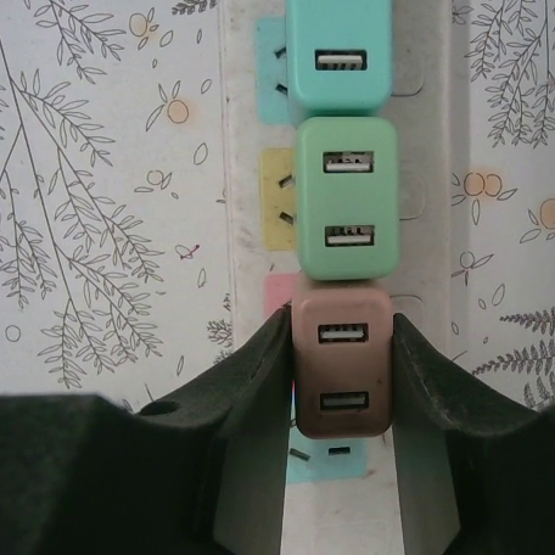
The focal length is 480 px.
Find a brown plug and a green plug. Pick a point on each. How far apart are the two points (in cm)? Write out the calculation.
Brown plug: pixel (342, 360), depth ≈ 12.2 cm
Green plug: pixel (346, 198), depth ≈ 11.7 cm
Gap in the image plane ≈ 4.1 cm
Depth gap = 12.2 − 11.7 = 0.5 cm
Total distance = √(gap in the image plane² + depth gap²) = √(4.1² + 0.5²) = 4.1 cm
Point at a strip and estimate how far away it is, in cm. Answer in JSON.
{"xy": [437, 214], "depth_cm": 19.5}
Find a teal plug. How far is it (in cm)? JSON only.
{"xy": [340, 31], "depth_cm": 11.3}
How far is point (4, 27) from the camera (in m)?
0.172
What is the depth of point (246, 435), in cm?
6.4
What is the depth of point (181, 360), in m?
0.192
